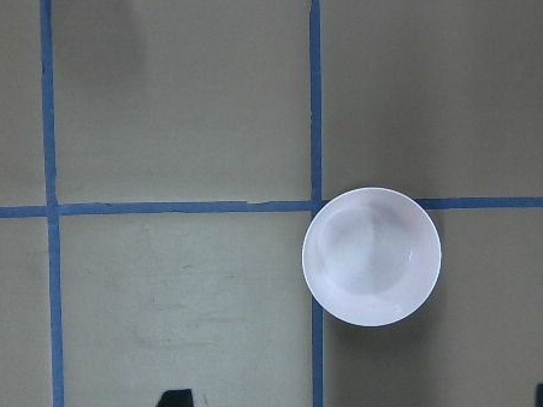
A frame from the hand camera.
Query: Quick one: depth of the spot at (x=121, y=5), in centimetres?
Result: approx. 51.1 cm
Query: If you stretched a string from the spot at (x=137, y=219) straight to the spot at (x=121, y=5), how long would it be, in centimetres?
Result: approx. 19.3 cm
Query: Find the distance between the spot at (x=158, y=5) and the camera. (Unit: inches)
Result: approx. 20.1 in
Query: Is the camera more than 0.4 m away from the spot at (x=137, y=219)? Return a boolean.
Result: true
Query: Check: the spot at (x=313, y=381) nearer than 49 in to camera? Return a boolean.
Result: true
